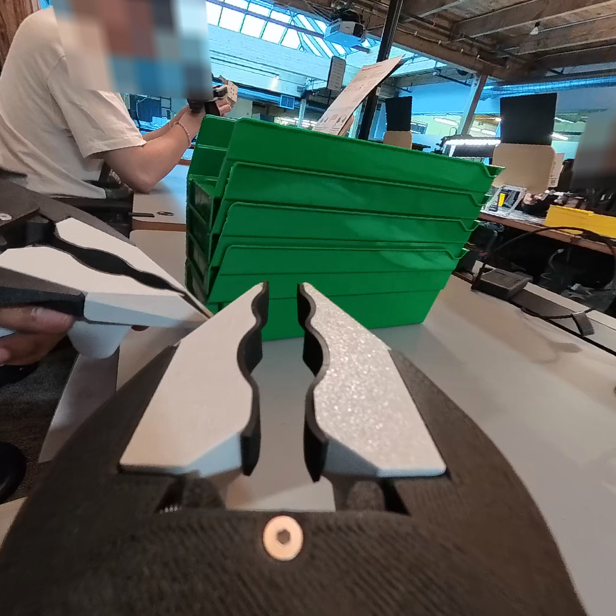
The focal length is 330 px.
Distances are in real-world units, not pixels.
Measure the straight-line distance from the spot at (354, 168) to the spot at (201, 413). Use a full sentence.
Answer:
The real-world distance between the spot at (354, 168) and the spot at (201, 413) is approximately 10 in.
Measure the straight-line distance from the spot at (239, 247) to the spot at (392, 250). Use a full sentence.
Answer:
The real-world distance between the spot at (239, 247) and the spot at (392, 250) is approximately 6 in.
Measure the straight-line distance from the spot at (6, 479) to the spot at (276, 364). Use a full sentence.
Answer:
The real-world distance between the spot at (6, 479) and the spot at (276, 364) is approximately 38 in.
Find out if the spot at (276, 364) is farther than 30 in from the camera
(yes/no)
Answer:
No
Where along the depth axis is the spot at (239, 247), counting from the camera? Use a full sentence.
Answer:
The range from the camera to the spot at (239, 247) is 10 in.
